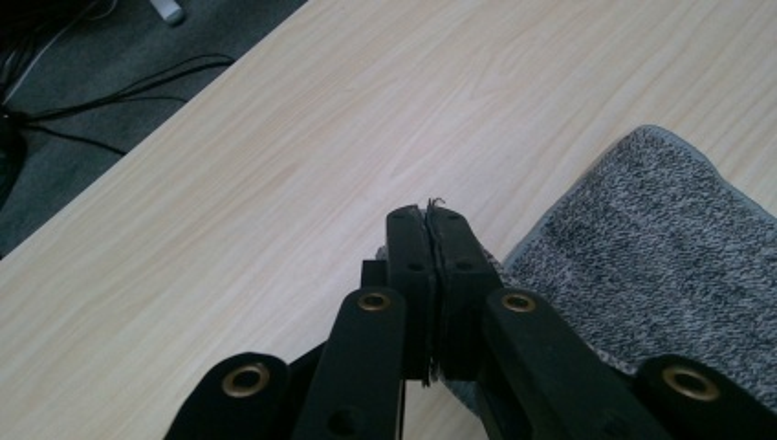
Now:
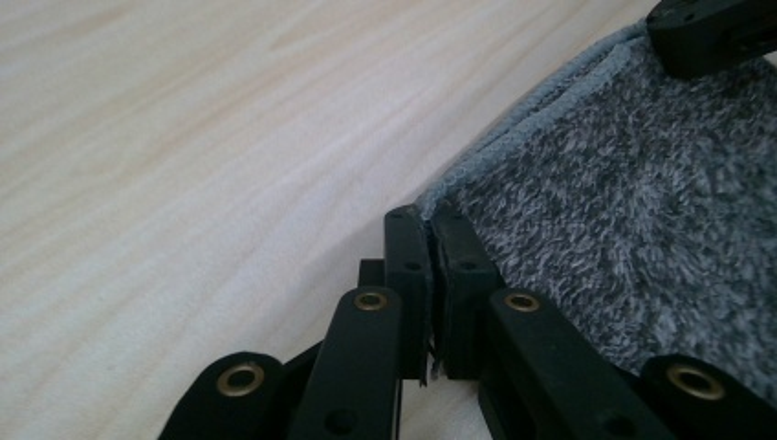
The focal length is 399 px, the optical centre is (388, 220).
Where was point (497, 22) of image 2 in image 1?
[543, 130]
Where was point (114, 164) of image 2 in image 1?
[314, 268]
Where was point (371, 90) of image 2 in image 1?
[461, 197]
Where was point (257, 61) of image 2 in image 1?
[384, 187]
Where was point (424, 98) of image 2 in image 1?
[498, 197]
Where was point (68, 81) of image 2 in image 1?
[277, 218]
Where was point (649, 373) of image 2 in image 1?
on the gripper
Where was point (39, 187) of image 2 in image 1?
[277, 288]
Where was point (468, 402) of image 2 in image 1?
hidden
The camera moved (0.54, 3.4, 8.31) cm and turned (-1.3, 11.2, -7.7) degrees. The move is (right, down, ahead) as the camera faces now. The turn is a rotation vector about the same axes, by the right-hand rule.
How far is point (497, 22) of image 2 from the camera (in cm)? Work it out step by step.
Match in image 1: (543, 130)
Lens distortion: small
With the camera's turn undone = (543, 130) rotated by (1.3, -11.2, 7.7) degrees = (470, 141)
Parallax in y = 141 − 22 = 119 px
Pixels from centre = 141 − 220 = -79 px
Depth = (focal length × move down − pixels from centre × move ahead) / parallax = (399 × 3.4 − (-79) × 8.31) / 119 = (1356.6 − (-656.49)) / 119 = 2013.09 / 119 = 16.9 cm
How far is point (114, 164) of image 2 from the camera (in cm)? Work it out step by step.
Match in image 1: (314, 268)
Lens distortion: small
With the camera's turn undone = (314, 268) rotated by (1.3, -11.2, 7.7) degrees = (224, 245)
Parallax in x = 224 − 114 = 110 px
Pixels from centre = 224 − 388 = -164 px
Depth = (focal length × move right − pixels from centre × move ahead) / parallax = (399 × 0.54 − (-164) × 8.31) / 110 = (215.46 − (-1362.84)) / 110 = 1578.3 / 110 = 14.3 cm
